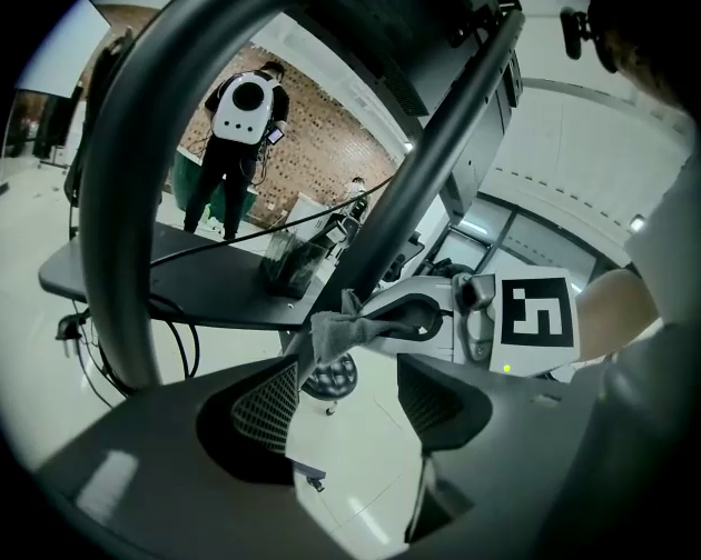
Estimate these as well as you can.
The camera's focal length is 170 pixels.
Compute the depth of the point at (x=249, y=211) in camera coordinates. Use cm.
232.9 centimetres.
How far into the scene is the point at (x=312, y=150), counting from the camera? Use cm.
226.1 centimetres.
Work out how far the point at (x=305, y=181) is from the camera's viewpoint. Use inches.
98.9 inches.
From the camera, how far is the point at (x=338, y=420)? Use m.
0.685 metres.
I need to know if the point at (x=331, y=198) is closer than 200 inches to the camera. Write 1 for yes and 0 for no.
1
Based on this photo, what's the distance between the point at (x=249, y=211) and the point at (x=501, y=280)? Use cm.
301.7 centimetres.
